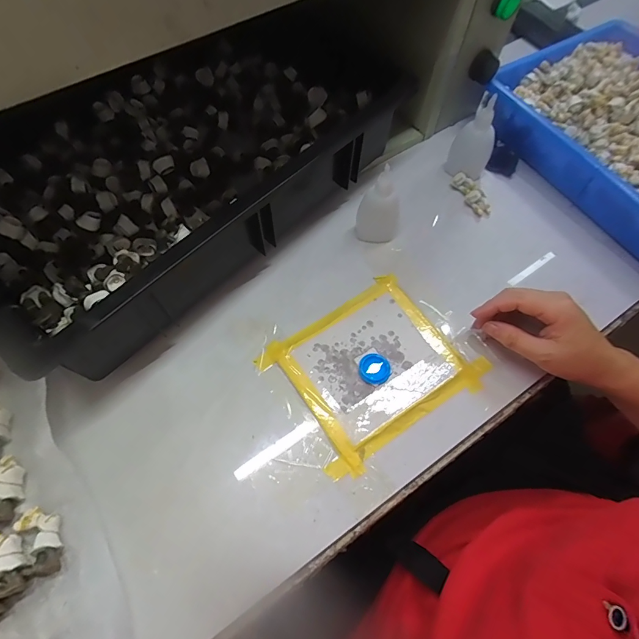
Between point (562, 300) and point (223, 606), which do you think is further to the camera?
point (562, 300)

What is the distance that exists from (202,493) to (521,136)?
0.527 m

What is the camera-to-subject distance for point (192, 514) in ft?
1.084

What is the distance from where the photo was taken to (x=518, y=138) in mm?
483

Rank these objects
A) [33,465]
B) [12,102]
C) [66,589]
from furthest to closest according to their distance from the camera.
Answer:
[33,465] > [66,589] > [12,102]

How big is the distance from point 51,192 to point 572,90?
610 mm

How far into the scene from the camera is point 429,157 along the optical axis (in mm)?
493

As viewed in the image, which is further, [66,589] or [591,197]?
[591,197]

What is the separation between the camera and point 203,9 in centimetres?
24.9

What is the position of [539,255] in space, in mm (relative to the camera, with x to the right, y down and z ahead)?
(253, -73, 452)

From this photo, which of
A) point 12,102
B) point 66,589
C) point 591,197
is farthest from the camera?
point 591,197

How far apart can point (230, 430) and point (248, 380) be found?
4.7 centimetres

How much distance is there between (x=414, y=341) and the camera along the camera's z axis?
0.390m

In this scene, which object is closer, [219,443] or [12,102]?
[12,102]

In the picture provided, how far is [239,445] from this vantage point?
0.354 m

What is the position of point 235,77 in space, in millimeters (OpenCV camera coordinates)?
(-112, -322, 524)

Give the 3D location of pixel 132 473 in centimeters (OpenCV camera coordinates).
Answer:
(-15.8, 13.0, 33.2)

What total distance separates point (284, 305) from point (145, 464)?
19.7 centimetres

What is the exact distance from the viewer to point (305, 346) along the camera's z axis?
38.7cm

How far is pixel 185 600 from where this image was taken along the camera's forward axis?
30.4cm

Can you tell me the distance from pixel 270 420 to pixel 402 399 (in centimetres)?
12.3

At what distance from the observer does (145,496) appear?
32.7cm

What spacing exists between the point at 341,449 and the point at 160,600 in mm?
180
